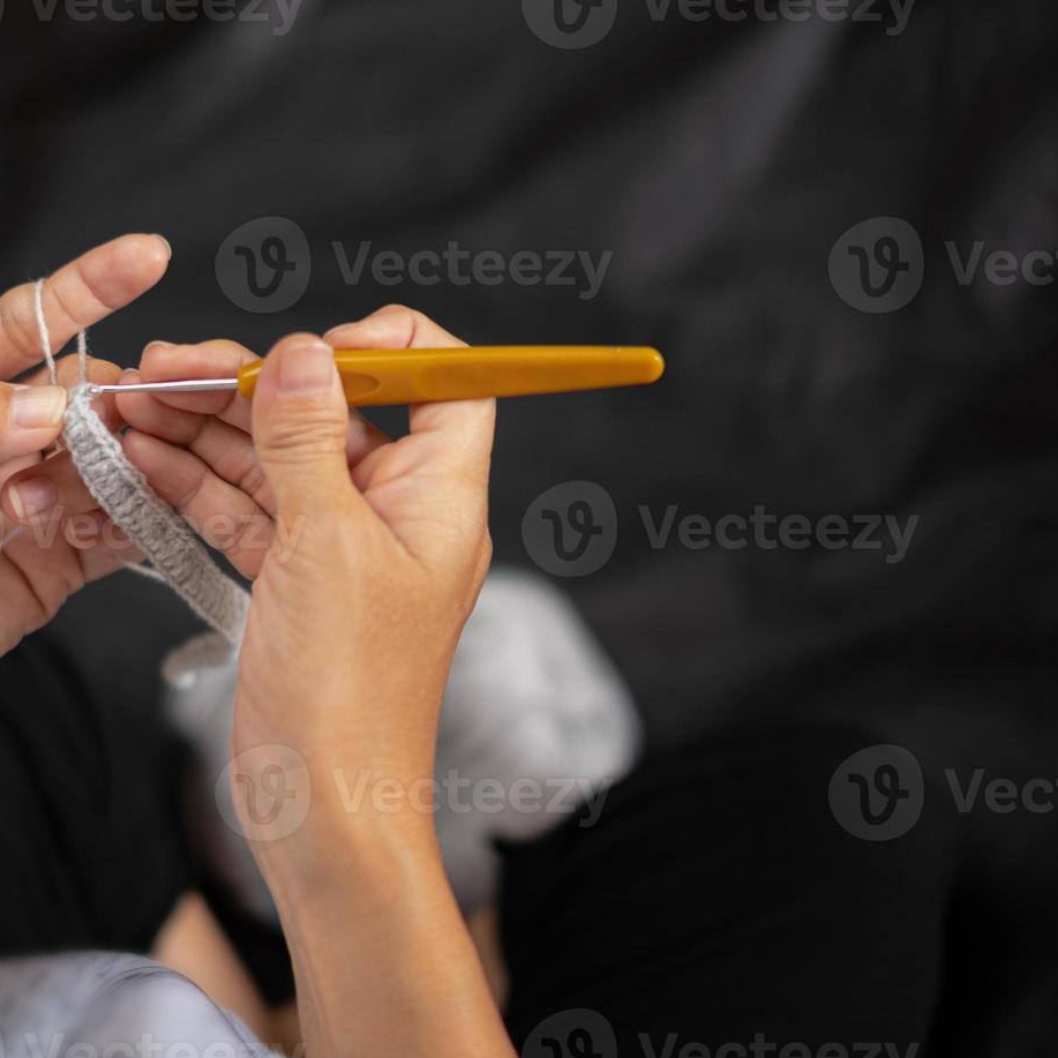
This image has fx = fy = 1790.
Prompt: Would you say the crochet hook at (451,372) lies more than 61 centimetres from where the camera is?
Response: nope

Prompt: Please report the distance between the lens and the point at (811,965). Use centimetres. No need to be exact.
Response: Roughly 48 centimetres.

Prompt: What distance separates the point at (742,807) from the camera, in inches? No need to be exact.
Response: It's about 21 inches away.

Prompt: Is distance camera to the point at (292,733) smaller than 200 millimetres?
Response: nope

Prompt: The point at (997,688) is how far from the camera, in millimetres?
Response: About 617 millimetres.

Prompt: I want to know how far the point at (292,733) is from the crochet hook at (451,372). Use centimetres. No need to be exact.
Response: Around 9 centimetres, point to point.

